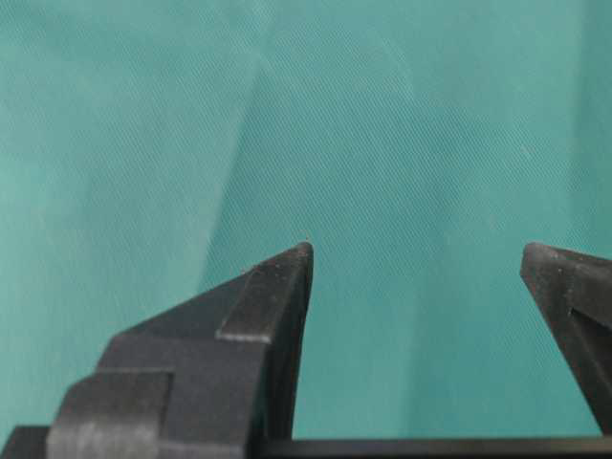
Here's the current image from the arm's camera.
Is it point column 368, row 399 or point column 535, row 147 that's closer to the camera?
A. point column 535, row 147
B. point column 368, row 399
B
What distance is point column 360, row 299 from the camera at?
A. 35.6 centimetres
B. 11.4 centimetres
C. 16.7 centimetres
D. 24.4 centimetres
D
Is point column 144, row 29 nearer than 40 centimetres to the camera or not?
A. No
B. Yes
B
